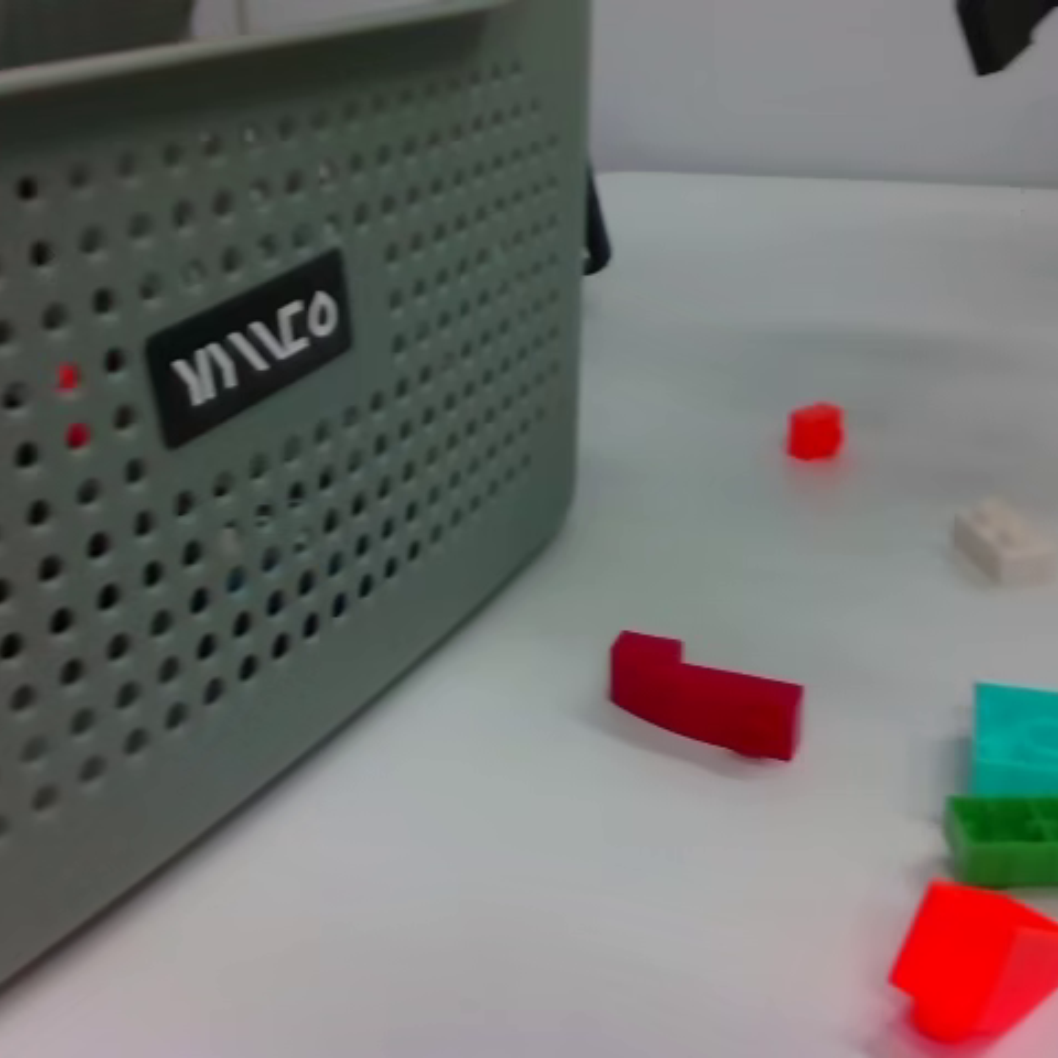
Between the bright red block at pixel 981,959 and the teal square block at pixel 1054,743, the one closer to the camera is the bright red block.
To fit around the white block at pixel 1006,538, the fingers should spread 0.020 m.
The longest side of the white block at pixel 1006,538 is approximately 0.033 m.
